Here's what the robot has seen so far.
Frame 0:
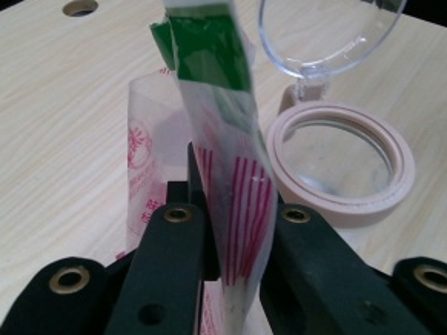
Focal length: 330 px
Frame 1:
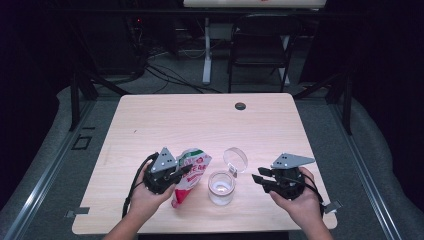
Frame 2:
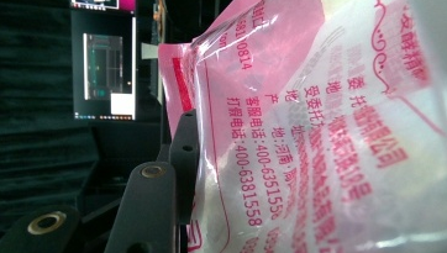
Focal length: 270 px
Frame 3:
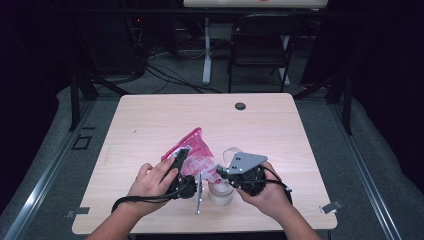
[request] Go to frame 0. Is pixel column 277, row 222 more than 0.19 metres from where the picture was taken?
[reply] No
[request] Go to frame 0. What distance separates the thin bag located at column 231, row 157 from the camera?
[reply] 0.076 metres
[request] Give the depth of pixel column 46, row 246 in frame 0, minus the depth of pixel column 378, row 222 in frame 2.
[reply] 0.188 metres
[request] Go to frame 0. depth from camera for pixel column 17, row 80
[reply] 0.350 metres
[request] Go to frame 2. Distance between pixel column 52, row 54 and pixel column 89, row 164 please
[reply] 0.957 metres
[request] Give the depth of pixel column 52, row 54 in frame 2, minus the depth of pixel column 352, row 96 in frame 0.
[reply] 1.806 metres
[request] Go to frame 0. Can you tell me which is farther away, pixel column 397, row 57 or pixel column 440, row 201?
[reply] Pixel column 397, row 57
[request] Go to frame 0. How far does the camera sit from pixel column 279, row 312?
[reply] 0.073 metres
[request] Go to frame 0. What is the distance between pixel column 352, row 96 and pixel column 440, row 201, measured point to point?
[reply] 0.131 metres
